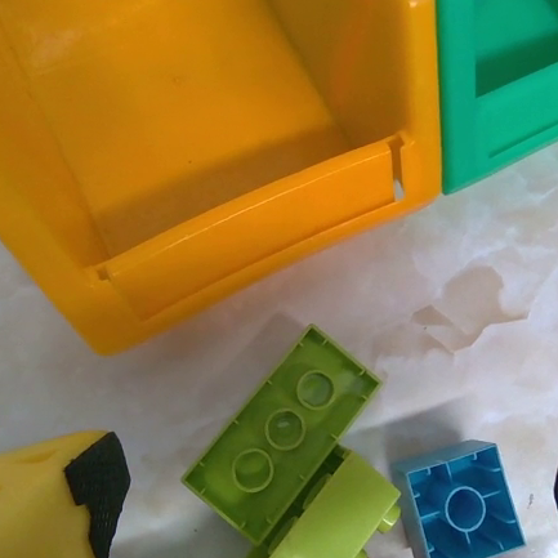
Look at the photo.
Q: Claim one: the lime brick at (x=286, y=432) sits left of the small square blue brick at (x=460, y=504). Claim two: the lime brick at (x=286, y=432) sits right of the small square blue brick at (x=460, y=504). Which claim is true, the second claim or the first claim?
A: the first claim
Q: To guard the lime brick at (x=286, y=432) against a sideways collision with the small square blue brick at (x=460, y=504), on which side of the lime brick at (x=286, y=432) should a bumper go, right or left?
A: right
